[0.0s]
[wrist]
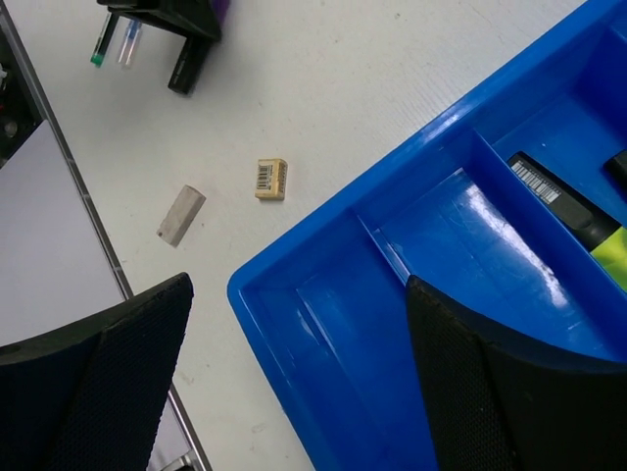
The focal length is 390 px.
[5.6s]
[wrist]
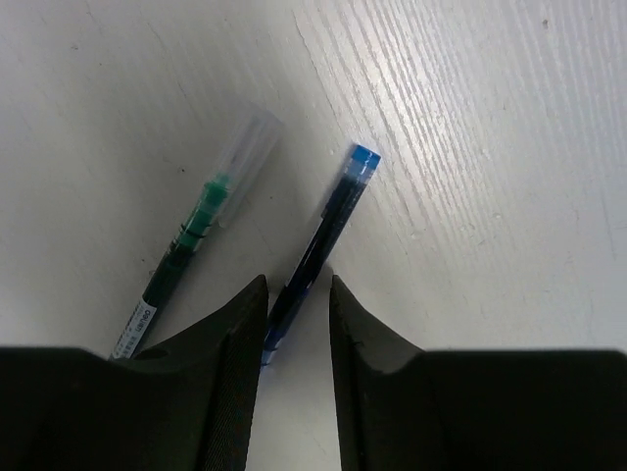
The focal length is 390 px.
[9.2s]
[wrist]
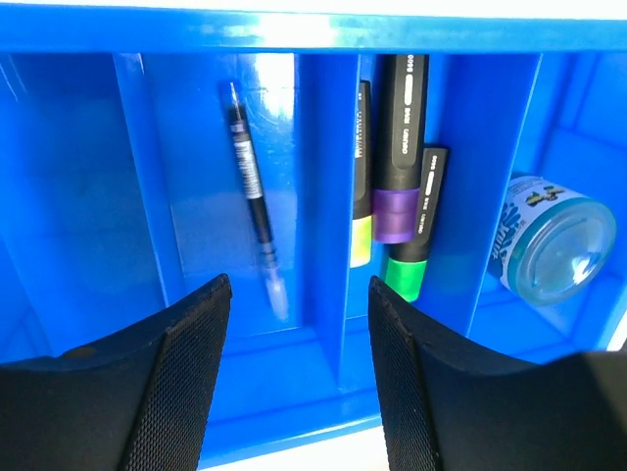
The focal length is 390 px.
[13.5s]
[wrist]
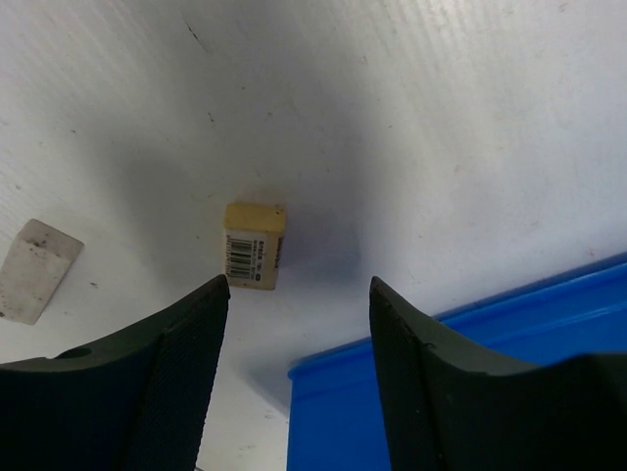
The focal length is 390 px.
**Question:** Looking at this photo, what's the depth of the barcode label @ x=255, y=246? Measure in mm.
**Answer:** 139 millimeters.

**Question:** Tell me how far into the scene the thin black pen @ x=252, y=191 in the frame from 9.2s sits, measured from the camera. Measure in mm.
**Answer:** 207 millimeters.

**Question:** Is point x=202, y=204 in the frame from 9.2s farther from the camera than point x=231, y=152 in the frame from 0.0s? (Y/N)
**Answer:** N.

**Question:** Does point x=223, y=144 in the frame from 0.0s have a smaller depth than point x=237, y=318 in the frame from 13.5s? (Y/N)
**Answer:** N.

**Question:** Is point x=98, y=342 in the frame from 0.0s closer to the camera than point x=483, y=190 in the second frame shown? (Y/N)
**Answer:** Y.

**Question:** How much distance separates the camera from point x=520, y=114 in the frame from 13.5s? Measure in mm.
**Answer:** 121 millimeters.

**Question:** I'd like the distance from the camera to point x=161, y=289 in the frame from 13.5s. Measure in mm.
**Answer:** 173 millimeters.

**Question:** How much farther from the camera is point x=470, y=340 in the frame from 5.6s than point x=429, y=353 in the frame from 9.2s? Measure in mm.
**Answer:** 83 millimeters.

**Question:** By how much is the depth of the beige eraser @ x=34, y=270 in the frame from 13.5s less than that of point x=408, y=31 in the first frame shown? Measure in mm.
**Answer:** 152 millimeters.

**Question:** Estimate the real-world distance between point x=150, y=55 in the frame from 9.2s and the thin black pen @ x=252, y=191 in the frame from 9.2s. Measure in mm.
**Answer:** 78 millimeters.

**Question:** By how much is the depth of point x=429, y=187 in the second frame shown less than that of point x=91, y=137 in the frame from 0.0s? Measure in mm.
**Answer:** 285 millimeters.

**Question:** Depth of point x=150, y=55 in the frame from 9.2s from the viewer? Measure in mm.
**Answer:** 170 millimeters.

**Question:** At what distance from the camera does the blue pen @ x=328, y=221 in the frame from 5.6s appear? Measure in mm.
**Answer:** 137 millimeters.

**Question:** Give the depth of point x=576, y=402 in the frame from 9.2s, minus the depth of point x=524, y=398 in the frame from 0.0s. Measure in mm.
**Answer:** -30 millimeters.

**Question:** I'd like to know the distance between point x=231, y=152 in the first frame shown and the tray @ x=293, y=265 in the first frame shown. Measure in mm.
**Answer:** 151 millimeters.

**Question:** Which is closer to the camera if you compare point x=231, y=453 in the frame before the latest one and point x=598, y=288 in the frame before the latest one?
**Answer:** Point x=231, y=453 in the frame before the latest one.

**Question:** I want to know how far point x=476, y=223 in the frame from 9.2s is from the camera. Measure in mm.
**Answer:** 211 millimeters.

